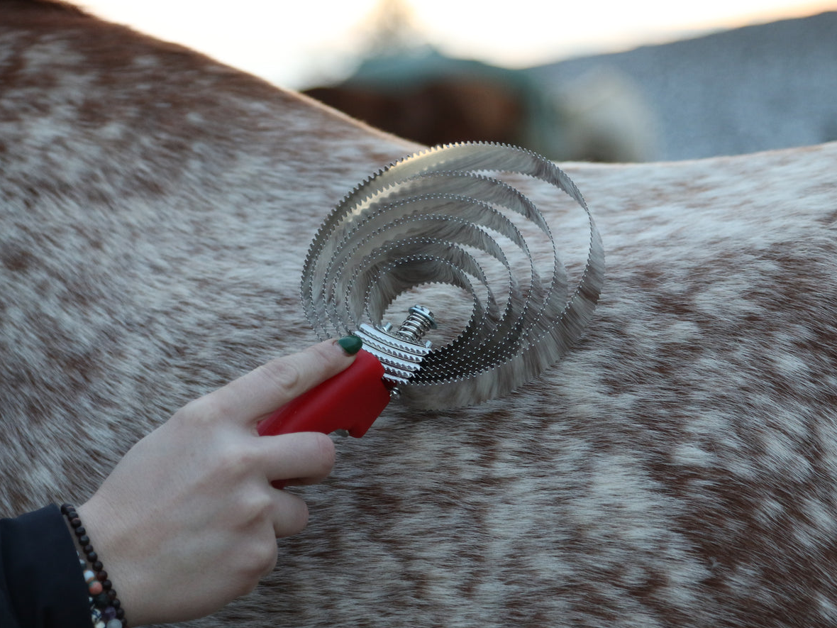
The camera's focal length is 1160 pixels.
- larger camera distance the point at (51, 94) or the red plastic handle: the point at (51, 94)
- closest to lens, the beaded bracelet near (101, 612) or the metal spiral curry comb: the beaded bracelet
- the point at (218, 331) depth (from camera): 63.8 cm
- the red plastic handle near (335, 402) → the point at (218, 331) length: 14.1 cm
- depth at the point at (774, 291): 57.6 cm
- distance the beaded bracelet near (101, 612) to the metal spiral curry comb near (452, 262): 24.3 cm
